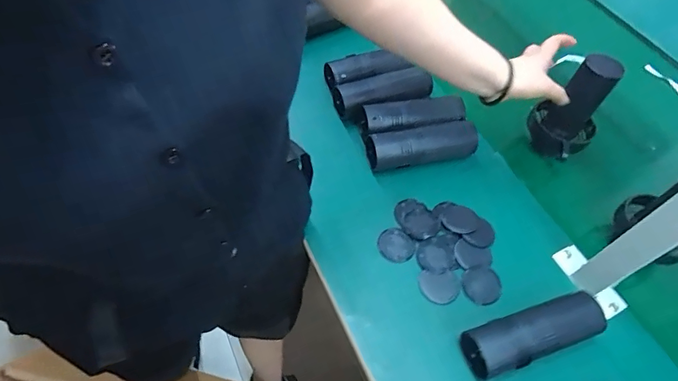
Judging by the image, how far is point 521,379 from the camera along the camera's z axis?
491mm

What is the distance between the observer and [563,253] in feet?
1.965

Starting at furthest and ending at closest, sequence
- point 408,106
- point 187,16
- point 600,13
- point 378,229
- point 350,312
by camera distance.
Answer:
point 600,13
point 408,106
point 378,229
point 350,312
point 187,16

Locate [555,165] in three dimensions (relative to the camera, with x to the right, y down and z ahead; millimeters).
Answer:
(353, -41, 690)

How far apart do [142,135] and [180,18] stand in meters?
0.061

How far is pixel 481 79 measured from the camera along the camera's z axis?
20.14 inches

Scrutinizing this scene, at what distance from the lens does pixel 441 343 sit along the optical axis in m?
0.514

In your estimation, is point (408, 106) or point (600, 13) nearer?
point (408, 106)

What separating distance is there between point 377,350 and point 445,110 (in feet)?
1.227

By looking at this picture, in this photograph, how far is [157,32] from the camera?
0.203 metres

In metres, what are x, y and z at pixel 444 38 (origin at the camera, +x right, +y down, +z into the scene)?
(0.119, -0.172, 0.479)

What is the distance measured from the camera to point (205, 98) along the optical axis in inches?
9.01

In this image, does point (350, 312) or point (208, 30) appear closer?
point (208, 30)

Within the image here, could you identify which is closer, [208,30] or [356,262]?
[208,30]

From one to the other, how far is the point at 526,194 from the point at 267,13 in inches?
20.72

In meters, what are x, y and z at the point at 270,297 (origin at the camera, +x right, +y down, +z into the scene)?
(-0.091, 0.141, 0.562)

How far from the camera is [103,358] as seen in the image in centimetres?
39.2

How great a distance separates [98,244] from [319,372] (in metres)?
0.943

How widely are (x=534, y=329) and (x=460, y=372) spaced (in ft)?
0.325

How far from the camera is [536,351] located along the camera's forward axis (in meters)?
0.471

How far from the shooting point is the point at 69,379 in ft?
2.460

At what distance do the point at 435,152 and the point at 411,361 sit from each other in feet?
1.020

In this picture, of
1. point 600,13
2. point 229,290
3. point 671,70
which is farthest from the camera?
point 600,13
